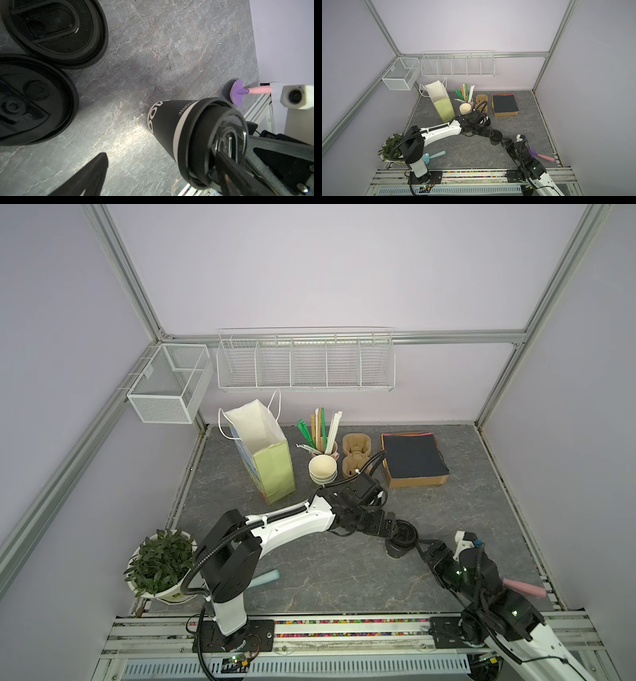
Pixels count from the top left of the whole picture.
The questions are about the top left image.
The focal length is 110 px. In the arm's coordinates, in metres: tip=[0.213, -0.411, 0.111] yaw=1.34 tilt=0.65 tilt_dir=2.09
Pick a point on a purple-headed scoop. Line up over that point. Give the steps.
Purple-headed scoop: pixel (238, 91)
Where the gripper would land: (128, 127)
Gap right in the image: about 0.309 m
Gap up in the image: about 0.053 m
Image right, in the arm's axes = (cos(yaw), sin(yaw)) = (cos(1.34), sin(1.34)) = (0.229, 0.973)
Image up, in the arm's axes = (-sin(yaw), cos(yaw)) = (-0.973, 0.229)
Move = gap right * image right + gap up * image up = 0.309 * (0.229, 0.973) + 0.053 * (-0.973, 0.229) = (0.019, 0.313) m
New position = tip + move = (0.213, -0.411) + (0.019, 0.313) = (0.232, -0.098) m
Distance to move = sqrt(0.019^2 + 0.313^2) = 0.314 m
Lined up before the move (within 0.02 m)? 0.314 >= 0.02, so no
